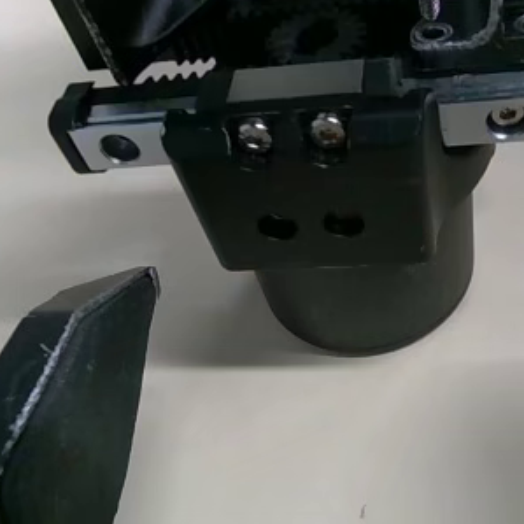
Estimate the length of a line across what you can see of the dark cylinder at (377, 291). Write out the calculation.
Real size ≈ 3.9 cm
Edge pixels: (284, 325), (472, 257)
Size in the image = √((472 - 284)² + (325 - 257)²) = 200 px
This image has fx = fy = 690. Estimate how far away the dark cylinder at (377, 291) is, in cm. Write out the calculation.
Depth = focal length · real size / size in the image = 690 · 3.9 / 200 = 13.5 cm
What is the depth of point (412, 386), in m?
0.13
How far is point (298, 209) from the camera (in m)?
0.10
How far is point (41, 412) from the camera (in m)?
0.07
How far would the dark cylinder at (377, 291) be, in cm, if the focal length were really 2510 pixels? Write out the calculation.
Depth = focal length · real size / size in the image = 2510 · 3.9 / 200 = 48.9 cm
